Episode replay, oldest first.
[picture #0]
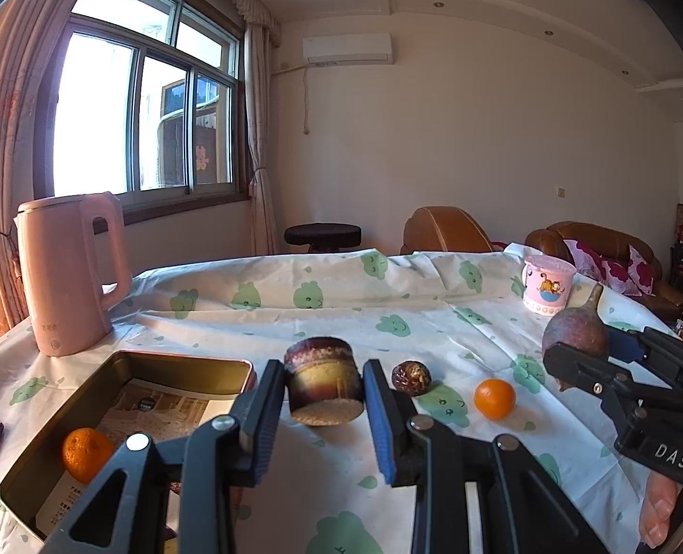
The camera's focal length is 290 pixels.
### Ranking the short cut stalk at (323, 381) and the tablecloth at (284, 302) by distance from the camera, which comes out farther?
tablecloth

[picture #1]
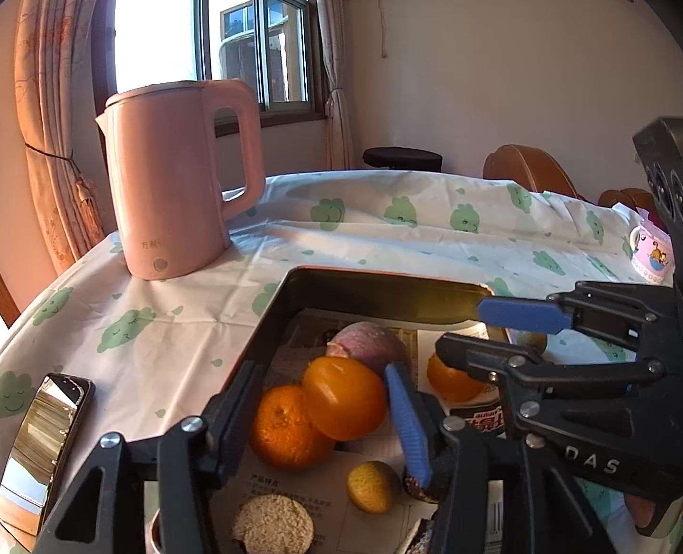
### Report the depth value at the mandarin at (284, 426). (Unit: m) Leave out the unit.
0.11

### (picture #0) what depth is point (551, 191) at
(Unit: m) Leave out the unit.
2.18

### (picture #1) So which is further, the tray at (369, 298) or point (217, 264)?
point (217, 264)

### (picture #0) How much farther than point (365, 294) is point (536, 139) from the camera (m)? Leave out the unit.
1.62

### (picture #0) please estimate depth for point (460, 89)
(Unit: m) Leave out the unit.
2.06

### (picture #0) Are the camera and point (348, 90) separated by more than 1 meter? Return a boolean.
True

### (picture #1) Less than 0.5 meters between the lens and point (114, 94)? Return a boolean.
False

